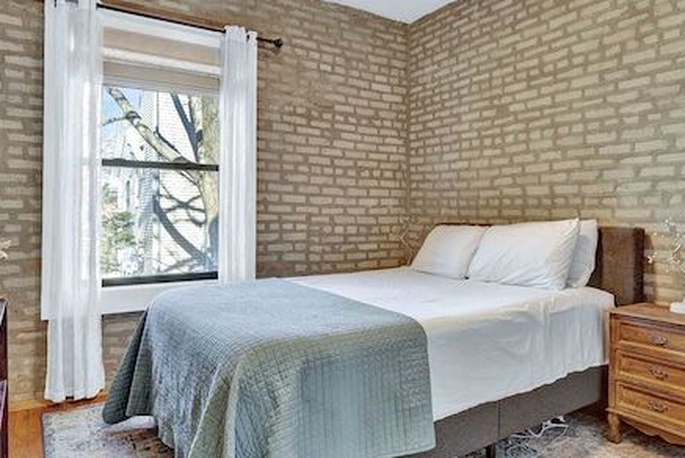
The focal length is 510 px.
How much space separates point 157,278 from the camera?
373 centimetres

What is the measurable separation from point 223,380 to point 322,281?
1601 mm

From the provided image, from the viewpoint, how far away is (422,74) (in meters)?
4.44

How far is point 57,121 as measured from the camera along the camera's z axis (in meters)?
3.20

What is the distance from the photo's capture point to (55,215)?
10.6 feet

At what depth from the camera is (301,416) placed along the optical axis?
172 centimetres

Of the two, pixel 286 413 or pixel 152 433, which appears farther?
pixel 152 433

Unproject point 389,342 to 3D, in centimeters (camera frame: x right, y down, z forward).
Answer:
(18, 43, 192)

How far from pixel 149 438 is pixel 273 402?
144 centimetres

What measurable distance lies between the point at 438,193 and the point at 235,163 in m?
1.68

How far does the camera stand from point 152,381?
2.63 meters

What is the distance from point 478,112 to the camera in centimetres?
383

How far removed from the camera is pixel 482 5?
3.78m

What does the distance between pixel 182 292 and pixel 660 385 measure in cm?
243

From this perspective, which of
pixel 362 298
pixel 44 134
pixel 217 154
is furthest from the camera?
pixel 217 154

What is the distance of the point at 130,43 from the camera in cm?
349

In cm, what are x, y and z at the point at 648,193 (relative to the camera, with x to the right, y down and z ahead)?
(172, -20, 267)

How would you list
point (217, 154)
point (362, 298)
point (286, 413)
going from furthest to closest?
1. point (217, 154)
2. point (362, 298)
3. point (286, 413)

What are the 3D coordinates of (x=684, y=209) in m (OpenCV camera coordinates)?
(1.81, -0.10, 2.50)

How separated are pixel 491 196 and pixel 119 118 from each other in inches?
106

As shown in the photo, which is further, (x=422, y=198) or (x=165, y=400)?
(x=422, y=198)

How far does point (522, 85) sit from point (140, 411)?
10.1ft
